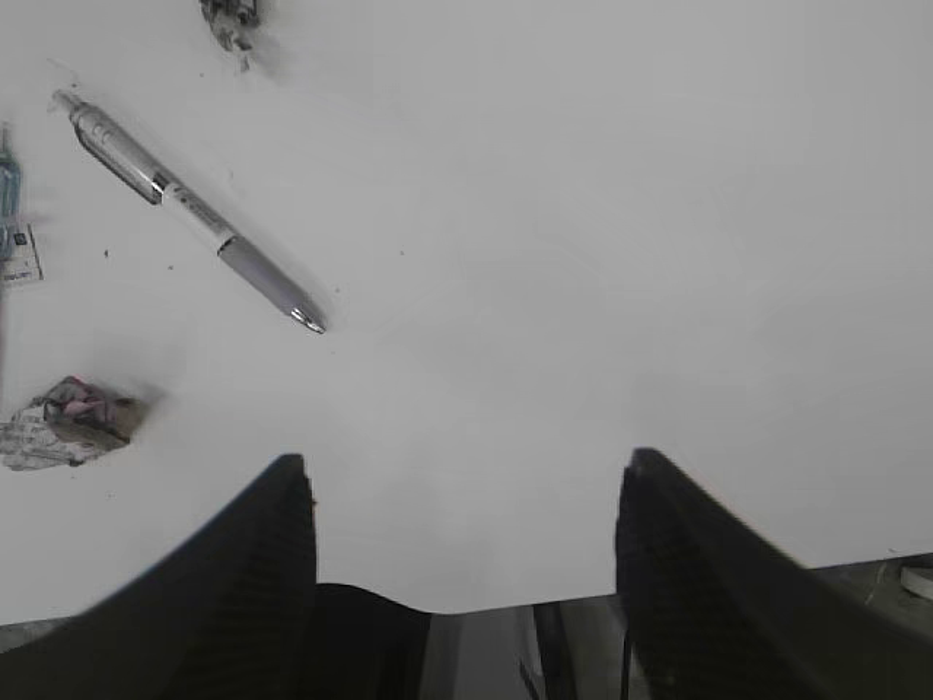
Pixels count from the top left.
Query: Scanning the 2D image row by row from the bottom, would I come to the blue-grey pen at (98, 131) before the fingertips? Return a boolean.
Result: False.
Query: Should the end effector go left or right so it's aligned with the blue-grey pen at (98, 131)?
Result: Going by the photo, left.
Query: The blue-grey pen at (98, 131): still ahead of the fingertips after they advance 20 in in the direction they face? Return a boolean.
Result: False
